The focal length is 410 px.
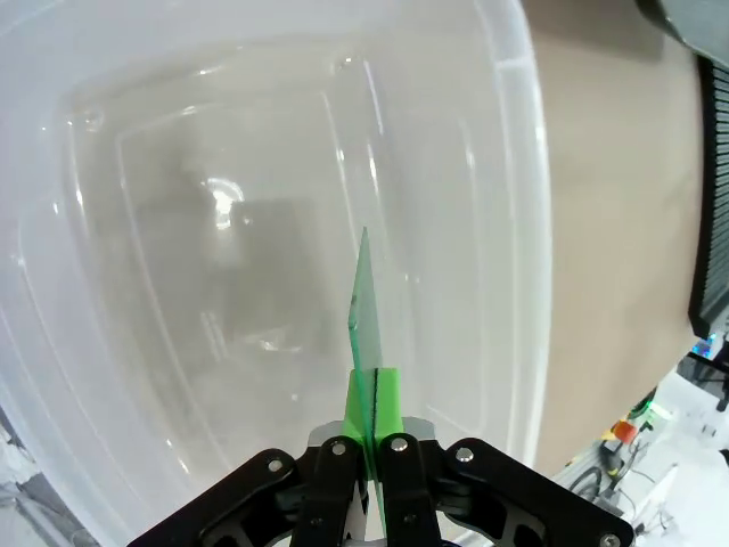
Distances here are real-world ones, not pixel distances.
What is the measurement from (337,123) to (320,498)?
0.610 feet

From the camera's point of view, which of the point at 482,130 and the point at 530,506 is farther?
the point at 482,130

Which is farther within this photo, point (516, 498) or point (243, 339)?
point (243, 339)

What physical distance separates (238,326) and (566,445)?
0.416m

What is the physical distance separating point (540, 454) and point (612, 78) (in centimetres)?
39.8

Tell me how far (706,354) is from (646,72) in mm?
2666

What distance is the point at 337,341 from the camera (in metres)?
0.253

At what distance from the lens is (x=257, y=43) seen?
18.4 centimetres

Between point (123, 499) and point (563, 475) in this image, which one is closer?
point (123, 499)

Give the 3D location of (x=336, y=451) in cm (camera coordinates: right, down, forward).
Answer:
(-0.8, 4.8, 10.9)

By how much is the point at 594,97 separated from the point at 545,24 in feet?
0.271

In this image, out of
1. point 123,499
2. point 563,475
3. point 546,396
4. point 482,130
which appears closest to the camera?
point 482,130

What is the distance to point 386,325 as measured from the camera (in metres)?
0.263

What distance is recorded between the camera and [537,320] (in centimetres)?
18.4

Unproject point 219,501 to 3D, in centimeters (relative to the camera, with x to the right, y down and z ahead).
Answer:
(-3.7, 5.8, 9.2)

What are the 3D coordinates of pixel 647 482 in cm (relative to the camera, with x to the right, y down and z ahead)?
(91.5, 65.4, 99.3)

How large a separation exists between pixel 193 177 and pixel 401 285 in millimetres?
141

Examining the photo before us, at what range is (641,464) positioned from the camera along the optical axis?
101.0 centimetres

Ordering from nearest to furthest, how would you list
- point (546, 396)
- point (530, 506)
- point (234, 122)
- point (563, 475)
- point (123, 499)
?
point (530, 506)
point (234, 122)
point (123, 499)
point (546, 396)
point (563, 475)

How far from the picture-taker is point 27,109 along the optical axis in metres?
0.142

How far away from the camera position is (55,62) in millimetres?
141

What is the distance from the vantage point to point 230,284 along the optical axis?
214 mm

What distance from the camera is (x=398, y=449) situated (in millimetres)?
108
